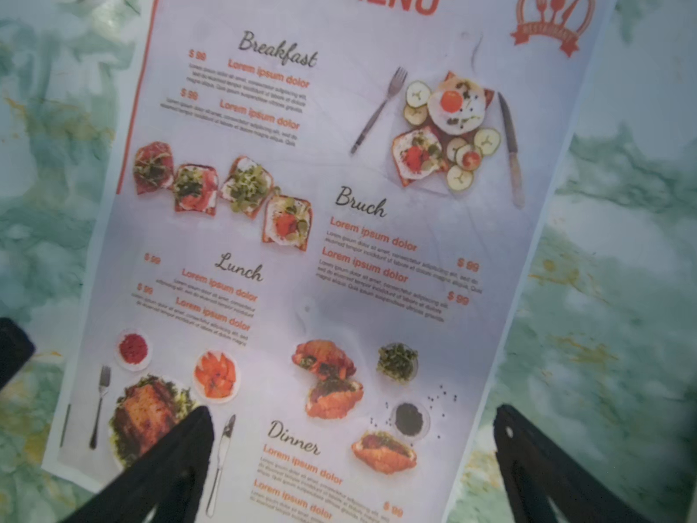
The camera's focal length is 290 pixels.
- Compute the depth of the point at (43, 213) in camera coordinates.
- The distance from the camera to the point at (43, 213) is 160 mm.
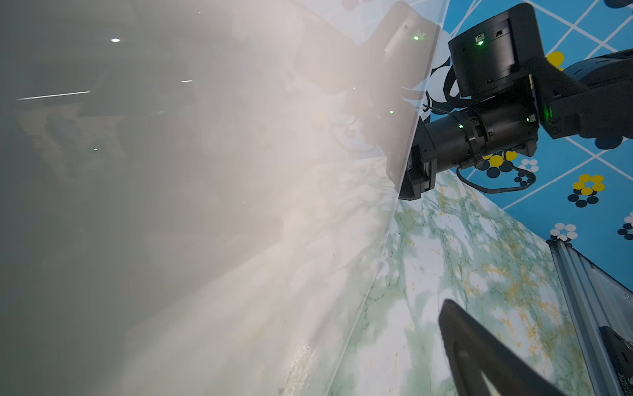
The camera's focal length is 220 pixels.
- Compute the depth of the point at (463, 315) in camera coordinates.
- The distance from the camera to the point at (463, 315) is 82 mm.
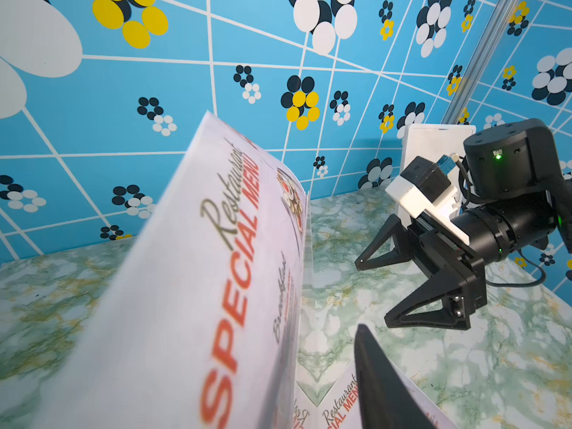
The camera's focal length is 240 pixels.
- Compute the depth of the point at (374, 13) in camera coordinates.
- The distance from the camera to the point at (374, 13) is 468 mm.
